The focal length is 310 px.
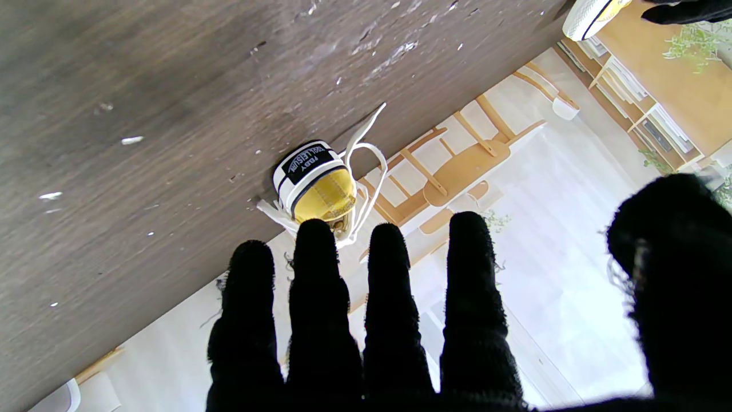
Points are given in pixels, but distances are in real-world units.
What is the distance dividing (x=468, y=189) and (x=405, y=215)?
0.120 metres

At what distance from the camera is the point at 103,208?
0.553 ft

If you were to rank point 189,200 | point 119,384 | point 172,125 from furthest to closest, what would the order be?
point 119,384
point 189,200
point 172,125

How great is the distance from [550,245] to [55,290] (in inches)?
24.18

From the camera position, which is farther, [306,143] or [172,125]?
[306,143]

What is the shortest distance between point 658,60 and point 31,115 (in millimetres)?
793

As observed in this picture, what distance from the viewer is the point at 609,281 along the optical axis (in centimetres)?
51.4

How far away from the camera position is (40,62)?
0.089 metres

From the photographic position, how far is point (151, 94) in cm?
12.5

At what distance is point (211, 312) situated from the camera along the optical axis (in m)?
0.523

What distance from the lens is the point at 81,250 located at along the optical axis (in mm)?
192

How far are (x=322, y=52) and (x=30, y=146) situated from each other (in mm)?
135

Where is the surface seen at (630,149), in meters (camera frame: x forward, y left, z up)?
(0.547, -0.473, 0.109)

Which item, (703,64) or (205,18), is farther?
(703,64)

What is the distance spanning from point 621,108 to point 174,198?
69.5 cm

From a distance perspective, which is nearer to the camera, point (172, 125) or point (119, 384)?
point (172, 125)

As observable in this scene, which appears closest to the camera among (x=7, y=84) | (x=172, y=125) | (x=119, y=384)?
(x=7, y=84)

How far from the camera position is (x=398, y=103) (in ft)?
1.109

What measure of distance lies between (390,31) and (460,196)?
0.377 m

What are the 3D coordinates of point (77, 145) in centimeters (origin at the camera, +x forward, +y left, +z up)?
(12.3, 11.4, 2.6)

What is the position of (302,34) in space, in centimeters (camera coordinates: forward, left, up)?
(15.3, 3.0, 8.7)

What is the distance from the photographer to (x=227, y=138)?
0.625ft

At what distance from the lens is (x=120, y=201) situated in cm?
17.3
